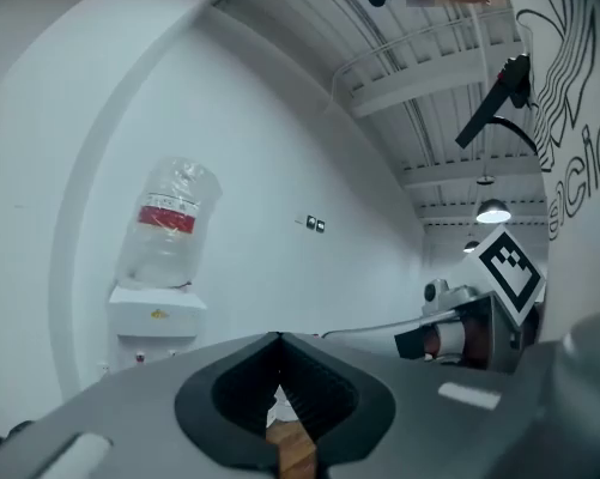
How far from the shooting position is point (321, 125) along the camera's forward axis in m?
1.49

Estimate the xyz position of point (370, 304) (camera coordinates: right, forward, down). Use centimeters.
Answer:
(86.9, 207.0, 77.8)

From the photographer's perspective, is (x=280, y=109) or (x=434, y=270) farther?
(x=434, y=270)

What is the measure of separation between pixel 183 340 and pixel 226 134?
3.315 ft

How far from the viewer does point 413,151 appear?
2.45m

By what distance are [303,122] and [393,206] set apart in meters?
1.99

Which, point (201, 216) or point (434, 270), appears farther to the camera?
point (434, 270)

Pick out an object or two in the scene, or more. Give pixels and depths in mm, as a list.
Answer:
- dispenser (153, 315): 386 mm

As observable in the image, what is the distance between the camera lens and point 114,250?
50.6 cm

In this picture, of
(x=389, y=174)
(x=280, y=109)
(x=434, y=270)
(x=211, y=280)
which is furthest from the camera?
(x=434, y=270)

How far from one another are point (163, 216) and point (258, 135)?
82.8 centimetres

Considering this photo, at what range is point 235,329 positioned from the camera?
2.965ft

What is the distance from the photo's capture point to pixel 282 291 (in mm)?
1141

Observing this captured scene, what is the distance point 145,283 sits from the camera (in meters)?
0.44

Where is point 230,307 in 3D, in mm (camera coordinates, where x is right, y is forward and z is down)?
(-374, 894, 370)

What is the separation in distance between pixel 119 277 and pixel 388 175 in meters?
3.11

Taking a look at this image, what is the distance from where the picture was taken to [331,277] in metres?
1.50

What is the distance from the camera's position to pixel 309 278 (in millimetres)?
1324
